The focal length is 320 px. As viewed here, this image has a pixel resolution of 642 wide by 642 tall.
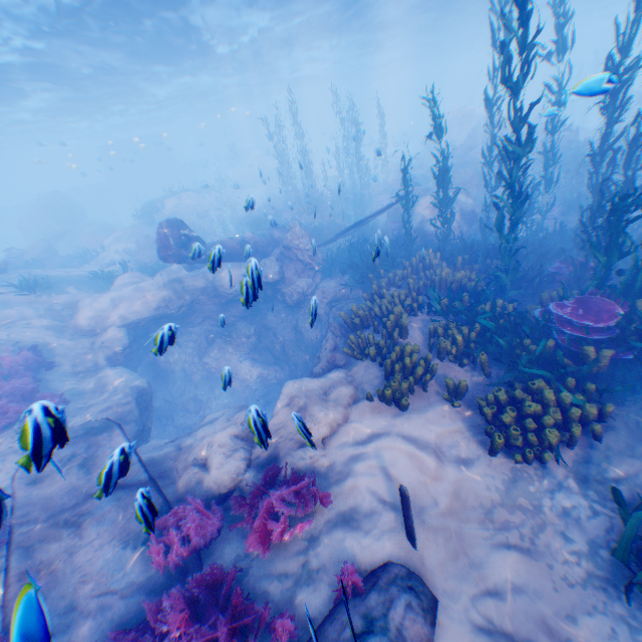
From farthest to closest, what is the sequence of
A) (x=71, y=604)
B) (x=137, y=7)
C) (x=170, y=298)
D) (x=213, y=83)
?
(x=213, y=83)
(x=137, y=7)
(x=170, y=298)
(x=71, y=604)

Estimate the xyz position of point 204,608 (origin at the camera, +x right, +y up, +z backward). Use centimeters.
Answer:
(-149, -365, -408)

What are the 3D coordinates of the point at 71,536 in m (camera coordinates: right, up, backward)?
(-3.97, -3.43, -5.11)

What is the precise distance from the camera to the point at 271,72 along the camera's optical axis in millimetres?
35406

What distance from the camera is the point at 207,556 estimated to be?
16.4 ft

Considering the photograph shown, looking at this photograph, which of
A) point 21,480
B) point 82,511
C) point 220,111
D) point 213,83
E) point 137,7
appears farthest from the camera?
point 220,111

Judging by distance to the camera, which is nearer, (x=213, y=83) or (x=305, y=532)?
(x=305, y=532)

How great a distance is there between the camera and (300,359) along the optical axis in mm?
14047

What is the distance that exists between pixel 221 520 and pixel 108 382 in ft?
29.1

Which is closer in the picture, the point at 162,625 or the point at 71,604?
the point at 162,625

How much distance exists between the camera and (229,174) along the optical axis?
4700 cm

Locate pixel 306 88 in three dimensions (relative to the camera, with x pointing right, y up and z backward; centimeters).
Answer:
(-227, 3626, -5012)

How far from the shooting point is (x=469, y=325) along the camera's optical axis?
7594 mm

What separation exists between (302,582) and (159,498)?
2.91 metres

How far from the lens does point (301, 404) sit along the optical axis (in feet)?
21.6

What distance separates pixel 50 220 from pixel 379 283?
34.2 m

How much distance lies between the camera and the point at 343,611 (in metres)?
3.86

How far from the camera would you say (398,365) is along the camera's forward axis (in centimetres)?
666

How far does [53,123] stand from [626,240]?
173 ft

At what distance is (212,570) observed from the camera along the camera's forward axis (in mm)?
4262

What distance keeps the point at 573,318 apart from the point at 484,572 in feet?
14.9

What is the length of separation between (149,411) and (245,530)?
7949 mm

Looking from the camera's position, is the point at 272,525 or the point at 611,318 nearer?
the point at 272,525
